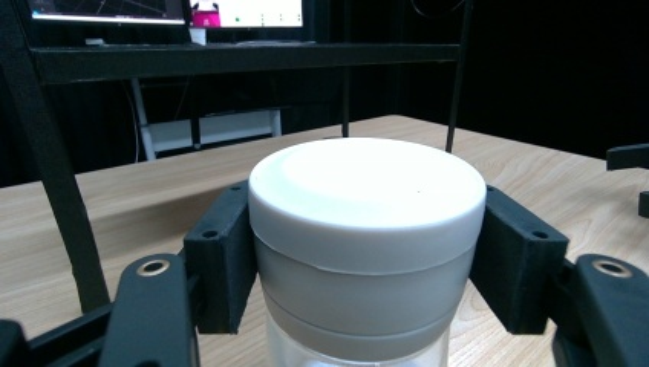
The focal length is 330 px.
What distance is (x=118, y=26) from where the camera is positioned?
1.58m

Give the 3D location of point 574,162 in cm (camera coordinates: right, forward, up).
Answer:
(38.3, 50.5, 3.2)

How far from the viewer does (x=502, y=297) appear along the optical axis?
0.08 meters

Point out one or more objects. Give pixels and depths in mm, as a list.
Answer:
- jar [368, 230]: 62 mm

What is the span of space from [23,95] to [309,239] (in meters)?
0.15

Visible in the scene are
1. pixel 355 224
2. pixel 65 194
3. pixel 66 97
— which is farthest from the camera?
pixel 66 97

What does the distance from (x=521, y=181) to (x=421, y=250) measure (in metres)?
0.44

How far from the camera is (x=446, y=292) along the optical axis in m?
0.07

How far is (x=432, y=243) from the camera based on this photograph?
65mm

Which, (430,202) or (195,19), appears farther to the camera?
(195,19)

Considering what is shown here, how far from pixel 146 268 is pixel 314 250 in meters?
0.04

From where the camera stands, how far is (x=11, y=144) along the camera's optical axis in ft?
5.32

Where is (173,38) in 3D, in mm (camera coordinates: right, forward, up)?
(-797, 1742, 766)

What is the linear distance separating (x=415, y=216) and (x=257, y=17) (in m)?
2.06

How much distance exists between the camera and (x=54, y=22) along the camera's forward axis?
140.2cm

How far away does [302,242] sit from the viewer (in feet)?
0.22

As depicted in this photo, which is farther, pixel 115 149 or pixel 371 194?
pixel 115 149

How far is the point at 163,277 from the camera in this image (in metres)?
0.06
